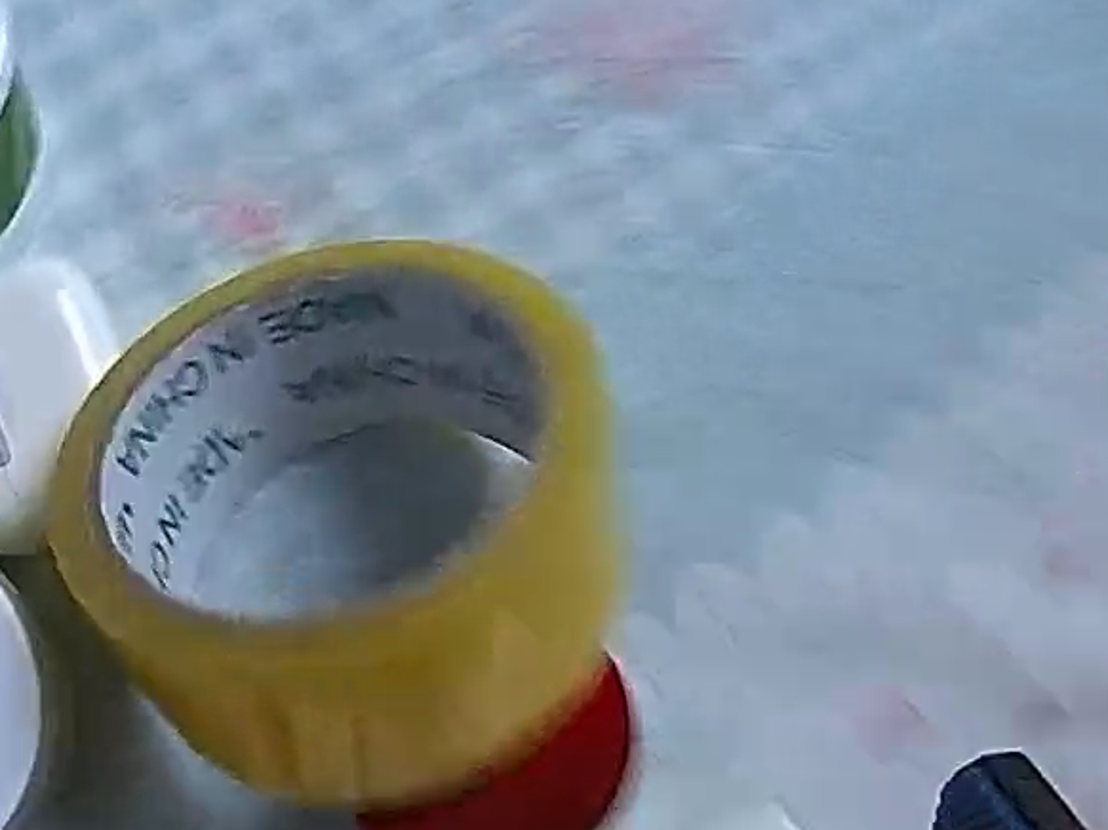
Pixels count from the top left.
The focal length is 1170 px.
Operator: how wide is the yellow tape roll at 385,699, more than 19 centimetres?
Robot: no
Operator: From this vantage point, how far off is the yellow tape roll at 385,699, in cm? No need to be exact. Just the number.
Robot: 17
